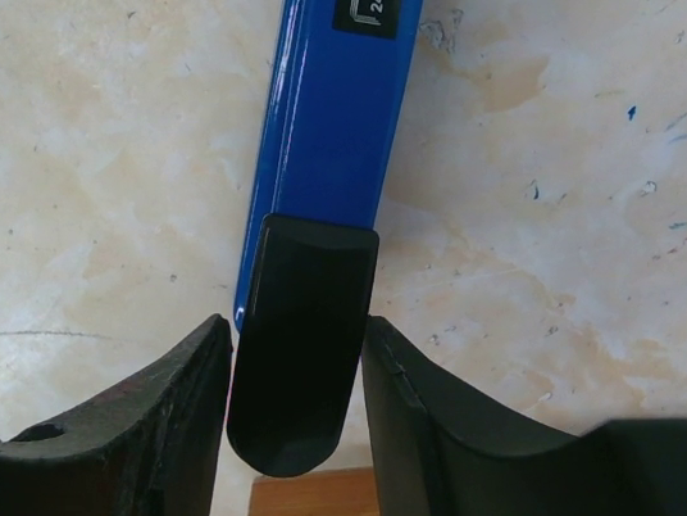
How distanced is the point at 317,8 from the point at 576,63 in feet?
0.287

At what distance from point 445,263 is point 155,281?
0.318 feet

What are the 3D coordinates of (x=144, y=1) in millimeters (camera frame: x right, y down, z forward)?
(-53, -69, 144)

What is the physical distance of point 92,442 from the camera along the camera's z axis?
65 mm

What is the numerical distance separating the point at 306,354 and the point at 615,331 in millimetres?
131

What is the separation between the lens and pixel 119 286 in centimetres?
18.3

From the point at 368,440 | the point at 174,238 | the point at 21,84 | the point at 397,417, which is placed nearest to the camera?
the point at 397,417

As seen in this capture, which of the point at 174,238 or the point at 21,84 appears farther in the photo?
the point at 174,238

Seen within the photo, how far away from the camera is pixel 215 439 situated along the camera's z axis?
124mm

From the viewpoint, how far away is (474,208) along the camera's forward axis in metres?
0.177

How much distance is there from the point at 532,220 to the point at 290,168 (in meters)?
0.097

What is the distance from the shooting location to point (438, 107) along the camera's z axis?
161mm

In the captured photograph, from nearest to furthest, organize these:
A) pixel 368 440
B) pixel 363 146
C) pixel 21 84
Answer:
pixel 363 146 < pixel 21 84 < pixel 368 440

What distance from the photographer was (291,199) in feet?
0.380

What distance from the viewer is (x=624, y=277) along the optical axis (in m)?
0.191

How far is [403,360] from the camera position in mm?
108

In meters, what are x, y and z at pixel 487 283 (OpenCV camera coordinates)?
(0.048, 0.008, 0.189)

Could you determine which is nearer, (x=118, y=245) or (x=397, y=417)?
(x=397, y=417)

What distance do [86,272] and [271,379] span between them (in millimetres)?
94

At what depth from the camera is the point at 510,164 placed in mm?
171

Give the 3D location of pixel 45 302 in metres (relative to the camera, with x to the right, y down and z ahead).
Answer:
(-0.103, 0.015, 0.185)

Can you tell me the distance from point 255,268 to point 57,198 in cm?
9.0

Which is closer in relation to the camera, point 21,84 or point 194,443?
point 194,443
